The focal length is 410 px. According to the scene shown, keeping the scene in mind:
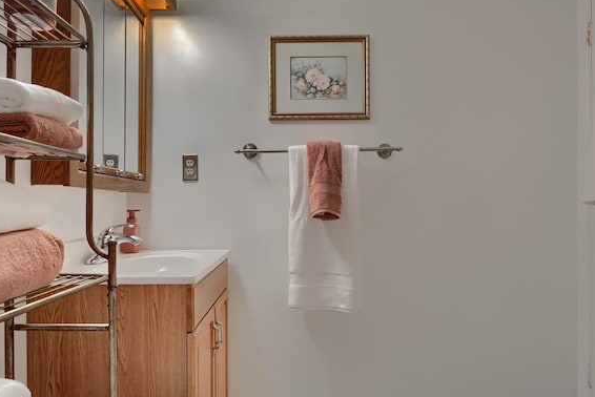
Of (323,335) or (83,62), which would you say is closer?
(83,62)

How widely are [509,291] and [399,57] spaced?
1.17 meters

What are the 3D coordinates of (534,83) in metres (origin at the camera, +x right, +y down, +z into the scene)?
(1.07, -0.52, 1.89)

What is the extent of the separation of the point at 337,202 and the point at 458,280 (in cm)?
69

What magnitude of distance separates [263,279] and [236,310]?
0.61 feet

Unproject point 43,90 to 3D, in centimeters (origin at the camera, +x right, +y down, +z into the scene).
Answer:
(-49, -21, 79)

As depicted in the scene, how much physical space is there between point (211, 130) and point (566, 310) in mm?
1797

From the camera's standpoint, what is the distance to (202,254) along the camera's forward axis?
5.73 ft

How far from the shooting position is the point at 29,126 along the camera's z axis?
0.75 m

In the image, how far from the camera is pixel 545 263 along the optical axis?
1.89m

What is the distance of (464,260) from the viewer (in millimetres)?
1880

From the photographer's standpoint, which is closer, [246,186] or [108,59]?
[108,59]

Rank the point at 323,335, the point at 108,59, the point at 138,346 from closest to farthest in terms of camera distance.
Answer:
the point at 138,346, the point at 108,59, the point at 323,335

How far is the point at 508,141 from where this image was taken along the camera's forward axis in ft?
6.19

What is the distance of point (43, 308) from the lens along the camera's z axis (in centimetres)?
121

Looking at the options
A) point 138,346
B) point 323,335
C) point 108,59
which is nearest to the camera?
point 138,346

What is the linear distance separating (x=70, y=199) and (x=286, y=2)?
1252 millimetres

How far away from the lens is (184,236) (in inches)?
73.6

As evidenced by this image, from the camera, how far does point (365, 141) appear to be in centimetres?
188

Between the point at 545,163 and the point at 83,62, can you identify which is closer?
the point at 83,62

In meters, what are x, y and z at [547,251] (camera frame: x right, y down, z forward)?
(1.13, 0.24, 1.89)

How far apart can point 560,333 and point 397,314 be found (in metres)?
0.73

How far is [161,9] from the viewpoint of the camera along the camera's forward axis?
73.5 inches
